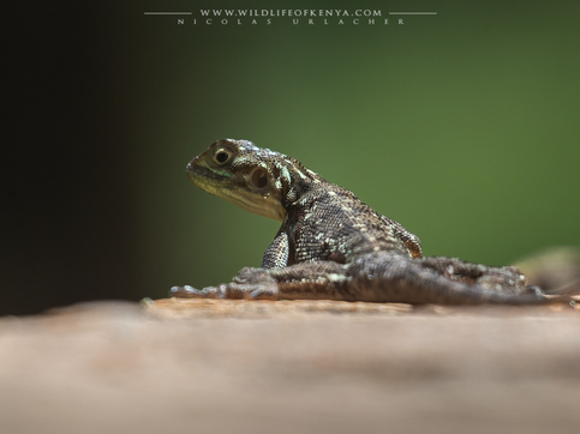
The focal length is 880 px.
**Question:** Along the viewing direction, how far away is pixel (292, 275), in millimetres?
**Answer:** 166mm

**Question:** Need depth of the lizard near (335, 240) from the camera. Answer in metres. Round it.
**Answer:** 0.17m

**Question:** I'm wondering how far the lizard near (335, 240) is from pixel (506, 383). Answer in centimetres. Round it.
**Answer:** 8cm

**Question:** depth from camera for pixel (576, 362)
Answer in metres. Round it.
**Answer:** 0.11m

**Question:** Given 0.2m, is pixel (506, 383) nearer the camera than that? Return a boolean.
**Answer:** true

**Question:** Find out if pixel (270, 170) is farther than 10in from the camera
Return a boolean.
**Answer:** false

